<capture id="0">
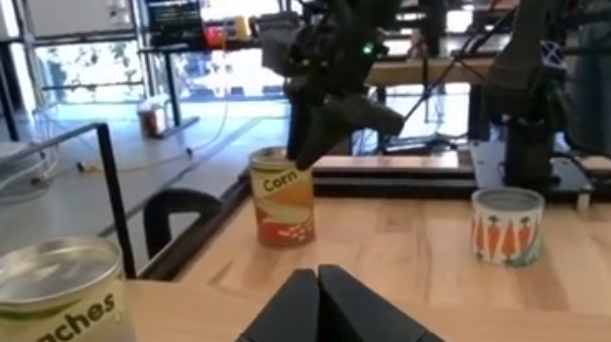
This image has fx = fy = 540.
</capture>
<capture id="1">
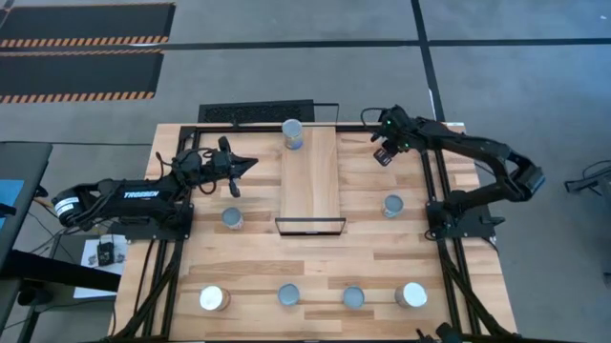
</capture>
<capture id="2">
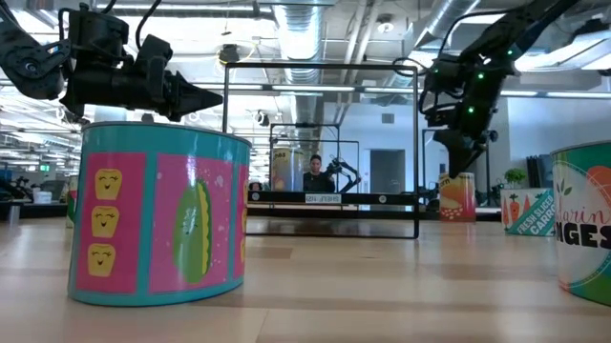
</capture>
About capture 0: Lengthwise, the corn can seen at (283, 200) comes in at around 0.11m.
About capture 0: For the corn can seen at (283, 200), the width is 0.06m.
